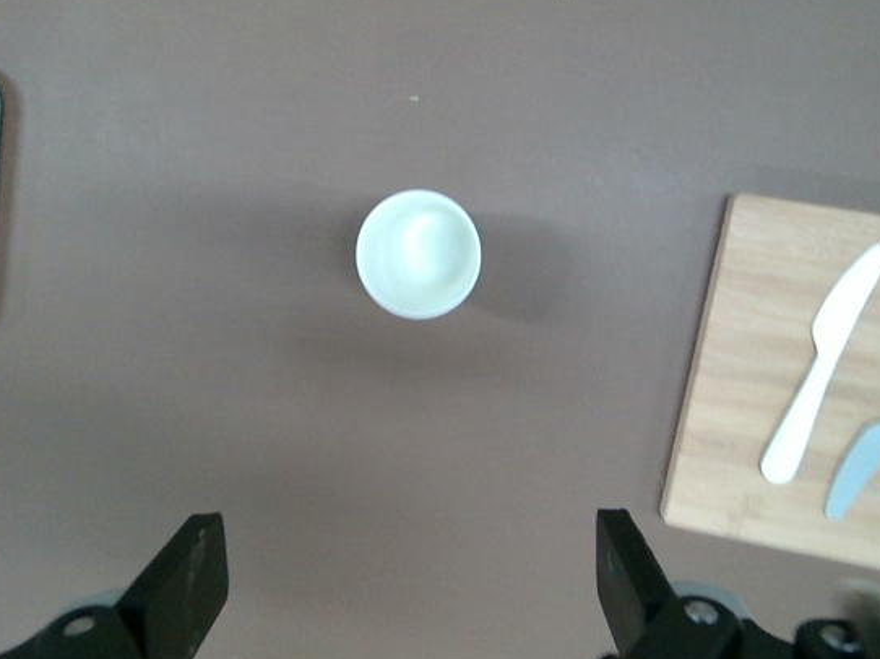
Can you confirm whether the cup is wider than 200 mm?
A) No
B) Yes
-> A)
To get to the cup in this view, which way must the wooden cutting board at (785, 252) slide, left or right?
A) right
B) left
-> B)
